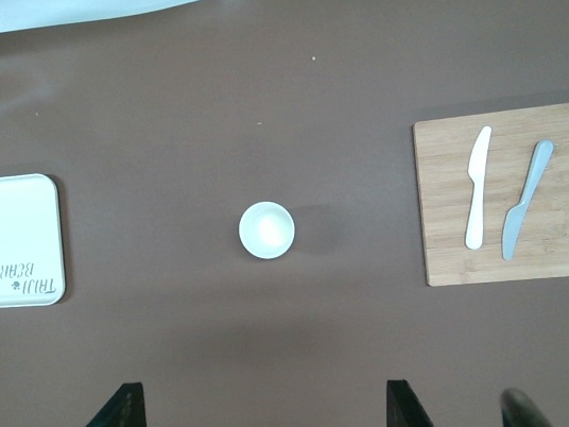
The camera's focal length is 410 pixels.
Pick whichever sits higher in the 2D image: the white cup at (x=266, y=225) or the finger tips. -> In the 2D image, the white cup at (x=266, y=225) appears higher than the finger tips.
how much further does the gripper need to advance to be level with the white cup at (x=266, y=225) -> The white cup at (x=266, y=225): 0.42 m.
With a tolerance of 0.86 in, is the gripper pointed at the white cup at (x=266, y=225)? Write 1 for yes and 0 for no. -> 0
